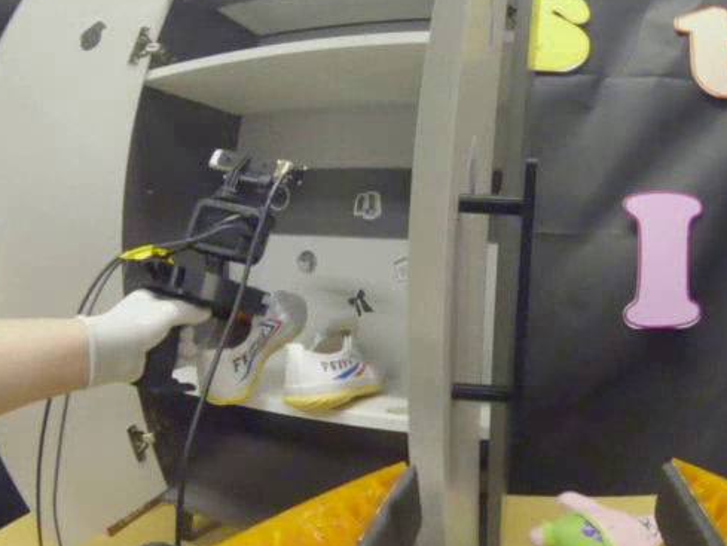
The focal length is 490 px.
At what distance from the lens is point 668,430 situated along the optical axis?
0.80 metres

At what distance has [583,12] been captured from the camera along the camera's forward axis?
2.637ft

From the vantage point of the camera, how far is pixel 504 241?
393 millimetres

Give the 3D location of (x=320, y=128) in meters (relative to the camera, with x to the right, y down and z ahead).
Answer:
(-0.089, -0.278, 0.793)

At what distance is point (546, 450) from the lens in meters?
0.89

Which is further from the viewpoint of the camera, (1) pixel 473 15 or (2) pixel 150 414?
(2) pixel 150 414

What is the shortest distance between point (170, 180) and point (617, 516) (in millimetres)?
888

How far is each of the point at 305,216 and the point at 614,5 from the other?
0.82 meters

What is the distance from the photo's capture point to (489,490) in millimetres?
429

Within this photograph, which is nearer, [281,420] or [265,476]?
[265,476]

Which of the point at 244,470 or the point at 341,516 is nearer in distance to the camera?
the point at 341,516

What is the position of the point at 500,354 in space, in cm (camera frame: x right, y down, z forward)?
(11.9, 8.3, 40.0)

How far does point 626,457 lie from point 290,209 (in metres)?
0.89

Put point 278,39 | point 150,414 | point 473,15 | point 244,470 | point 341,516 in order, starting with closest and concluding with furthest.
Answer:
1. point 341,516
2. point 473,15
3. point 150,414
4. point 244,470
5. point 278,39

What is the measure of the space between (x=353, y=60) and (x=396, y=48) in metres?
0.07

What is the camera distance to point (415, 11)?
65.7 cm

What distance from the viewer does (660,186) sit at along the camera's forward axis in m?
0.78

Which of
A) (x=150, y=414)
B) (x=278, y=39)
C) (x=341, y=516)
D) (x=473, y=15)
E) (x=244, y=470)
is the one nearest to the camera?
(x=341, y=516)

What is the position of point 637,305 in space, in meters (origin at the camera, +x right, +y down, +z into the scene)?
(0.529, 0.073, 0.811)

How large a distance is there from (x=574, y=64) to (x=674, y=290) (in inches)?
22.73

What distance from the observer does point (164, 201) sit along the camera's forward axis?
672 millimetres

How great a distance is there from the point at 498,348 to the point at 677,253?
625 mm

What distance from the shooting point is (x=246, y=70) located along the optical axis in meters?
0.56
